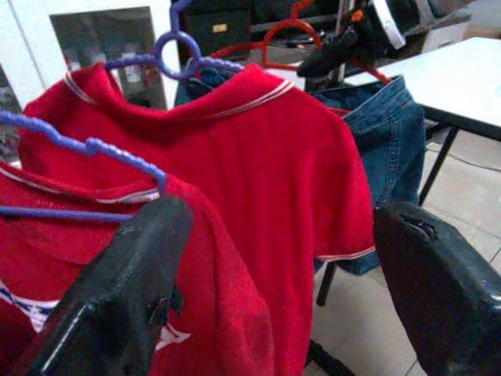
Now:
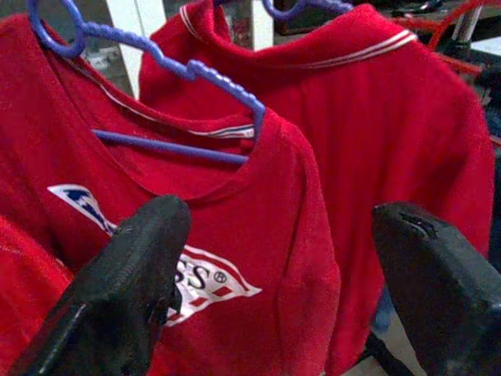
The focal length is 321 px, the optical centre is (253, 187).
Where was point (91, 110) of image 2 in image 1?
out of view
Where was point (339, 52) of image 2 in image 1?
[236, 104]
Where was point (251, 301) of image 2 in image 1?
[183, 346]
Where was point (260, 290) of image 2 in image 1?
[189, 335]
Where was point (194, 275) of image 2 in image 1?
hidden
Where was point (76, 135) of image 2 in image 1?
out of view
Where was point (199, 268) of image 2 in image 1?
hidden
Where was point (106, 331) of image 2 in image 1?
on the gripper
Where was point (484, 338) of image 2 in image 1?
on the gripper
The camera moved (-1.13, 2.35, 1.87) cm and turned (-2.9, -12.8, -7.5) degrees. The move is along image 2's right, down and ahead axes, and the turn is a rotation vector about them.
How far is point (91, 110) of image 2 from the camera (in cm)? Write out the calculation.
Match in image 1: out of view, so can't triangulate
Depth ≈ 23.6 cm
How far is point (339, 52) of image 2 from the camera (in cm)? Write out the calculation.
Match in image 1: (236, 104)
Lens distortion: small
Without the rotation = (236, 104) rotated by (2.9, 12.8, 7.5) degrees = (321, 88)
Disparity in y = 88 − 52 = 36 px
Pixels from centre = 88 − 187 = -99 px
Depth = (focal length × move down − pixels from centre × move ahead) / disparity = (321 × 2.35 − (-99) × 1.87) / 36 = (754.35 − (-185.13)) / 36 = 939.48 / 36 = 26.1 cm
